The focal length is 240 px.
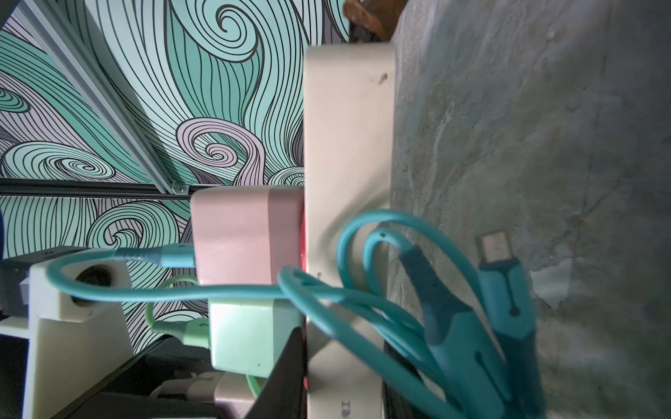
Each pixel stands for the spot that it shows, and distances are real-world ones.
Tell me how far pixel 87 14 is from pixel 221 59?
0.497 ft

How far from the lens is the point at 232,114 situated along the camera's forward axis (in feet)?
1.515

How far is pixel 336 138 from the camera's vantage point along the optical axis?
7.2 centimetres

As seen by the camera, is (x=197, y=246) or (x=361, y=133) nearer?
(x=361, y=133)

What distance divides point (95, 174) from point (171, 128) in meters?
0.297

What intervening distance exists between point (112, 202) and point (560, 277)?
2.903 feet

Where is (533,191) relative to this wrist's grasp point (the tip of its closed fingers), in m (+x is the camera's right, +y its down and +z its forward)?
(0.086, -0.057, 0.011)

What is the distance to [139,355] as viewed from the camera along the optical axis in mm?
159

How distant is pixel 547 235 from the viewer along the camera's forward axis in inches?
3.93

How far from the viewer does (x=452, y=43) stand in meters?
0.157

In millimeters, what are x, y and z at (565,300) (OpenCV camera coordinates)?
(89, 35, 93)

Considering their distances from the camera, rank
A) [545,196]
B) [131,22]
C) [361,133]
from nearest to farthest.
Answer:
[361,133]
[545,196]
[131,22]

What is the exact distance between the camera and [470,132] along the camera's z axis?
140mm

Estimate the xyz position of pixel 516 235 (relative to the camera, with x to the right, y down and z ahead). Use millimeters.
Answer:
(83, 13, 112)

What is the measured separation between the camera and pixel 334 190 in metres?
0.077

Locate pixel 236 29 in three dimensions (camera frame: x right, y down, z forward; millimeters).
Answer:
(-149, -236, 334)

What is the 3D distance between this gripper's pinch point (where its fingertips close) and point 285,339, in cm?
3.4

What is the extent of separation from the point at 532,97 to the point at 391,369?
0.123 metres

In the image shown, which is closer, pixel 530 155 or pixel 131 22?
pixel 530 155

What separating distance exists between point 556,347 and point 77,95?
0.650 meters

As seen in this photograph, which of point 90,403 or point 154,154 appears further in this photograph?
point 154,154

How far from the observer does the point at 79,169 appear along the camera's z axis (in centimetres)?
56.2

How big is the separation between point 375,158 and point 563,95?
0.290 feet

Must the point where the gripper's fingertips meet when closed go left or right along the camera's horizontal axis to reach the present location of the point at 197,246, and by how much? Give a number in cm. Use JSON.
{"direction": "left", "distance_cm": 6.3}

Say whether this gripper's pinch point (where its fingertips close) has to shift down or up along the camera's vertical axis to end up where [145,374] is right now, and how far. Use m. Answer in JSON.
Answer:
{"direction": "down", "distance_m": 0.052}

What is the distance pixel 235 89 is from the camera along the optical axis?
1.364 ft

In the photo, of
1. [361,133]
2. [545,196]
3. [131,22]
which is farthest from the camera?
[131,22]
